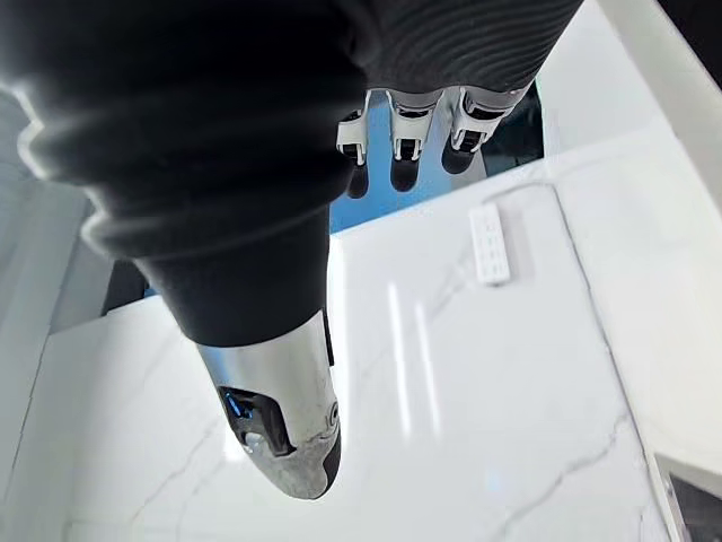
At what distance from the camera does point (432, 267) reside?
3.034 ft

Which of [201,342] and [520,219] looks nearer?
[201,342]

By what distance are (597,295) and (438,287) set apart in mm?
344

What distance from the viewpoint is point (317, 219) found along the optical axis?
0.207ft

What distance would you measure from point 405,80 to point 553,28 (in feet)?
0.11

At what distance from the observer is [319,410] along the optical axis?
7.8 cm

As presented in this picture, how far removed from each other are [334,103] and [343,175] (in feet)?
0.04

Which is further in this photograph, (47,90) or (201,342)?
(201,342)

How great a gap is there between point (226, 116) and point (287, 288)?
3.0 cm

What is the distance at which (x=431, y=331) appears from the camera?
0.87m

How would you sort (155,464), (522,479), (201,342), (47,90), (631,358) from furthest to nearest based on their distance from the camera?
(155,464), (522,479), (631,358), (201,342), (47,90)

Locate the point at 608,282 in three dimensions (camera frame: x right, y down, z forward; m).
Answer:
(0.386, -0.001, 0.511)

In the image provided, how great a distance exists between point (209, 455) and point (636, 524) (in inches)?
40.79

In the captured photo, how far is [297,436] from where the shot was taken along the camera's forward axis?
0.08 metres

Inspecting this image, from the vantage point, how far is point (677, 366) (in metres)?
0.33

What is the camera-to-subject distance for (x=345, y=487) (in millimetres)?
843

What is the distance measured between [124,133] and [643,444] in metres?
0.84

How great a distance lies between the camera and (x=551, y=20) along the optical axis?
0.07 meters

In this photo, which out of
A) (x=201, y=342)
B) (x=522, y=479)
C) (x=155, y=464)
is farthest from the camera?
(x=155, y=464)

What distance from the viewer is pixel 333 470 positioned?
0.09 meters

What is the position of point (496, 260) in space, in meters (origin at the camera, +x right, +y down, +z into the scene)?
(0.356, -0.058, 0.836)

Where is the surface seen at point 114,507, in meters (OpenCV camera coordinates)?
(-0.822, 0.773, 1.158)
